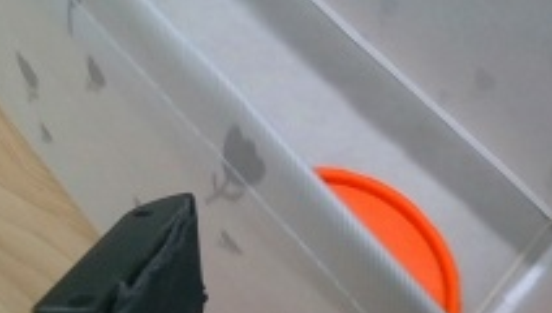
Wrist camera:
Which of the point at (42, 61) and the point at (407, 202) is at the front, depth-wise? Return JSON.
Answer:
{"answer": "point at (42, 61)"}
Distance, the point at (407, 202) to the point at (404, 6)? [metres] Return JSON.
Answer:
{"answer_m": 0.169}
Between the point at (287, 303) and the point at (404, 6), which is nearer the lens? Return JSON.
Answer:
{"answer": "point at (287, 303)"}
What's the 3D distance the point at (287, 303) to the point at (498, 238)? [metres] Return JSON.
Answer:
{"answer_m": 0.258}
For my depth test, please say which of the point at (535, 298) and the point at (209, 108) is the farther object. Return JSON.
Answer:
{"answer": "point at (535, 298)"}
